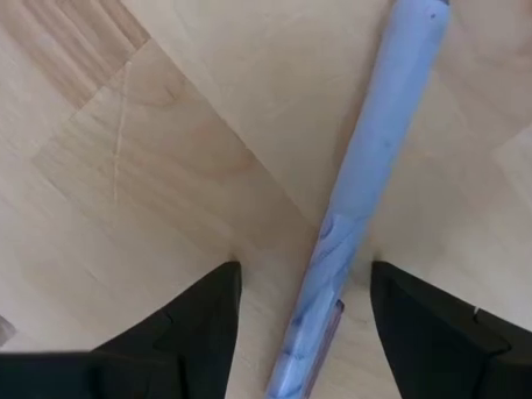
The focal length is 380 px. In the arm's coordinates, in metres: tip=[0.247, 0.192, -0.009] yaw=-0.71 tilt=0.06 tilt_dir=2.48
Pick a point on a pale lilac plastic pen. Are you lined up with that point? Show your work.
Pale lilac plastic pen: pixel (359, 199)
Where the gripper would land: (302, 274)
Error right in the image ≈ 0.013 m
Error up in the image ≈ 0.026 m
Image right, in the arm's axes = (cos(yaw), sin(yaw)) = (cos(-0.71), sin(-0.71)) = (0.758, -0.652)
Image up, in the arm's axes = (-sin(yaw), cos(yaw)) = (0.652, 0.758)
Move = error right × image right + error up × image up = 0.013 × (0.758, -0.652) + 0.026 × (0.652, 0.758) = (0.027, 0.011) m
Target = tip + move = (0.247, 0.192) + (0.027, 0.011) = (0.274, 0.203) m
Distance to move = √(0.027² + 0.011²) = 0.029 m
Lined up (within 0.02 m)? 0.029 ≥ 0.02, so no
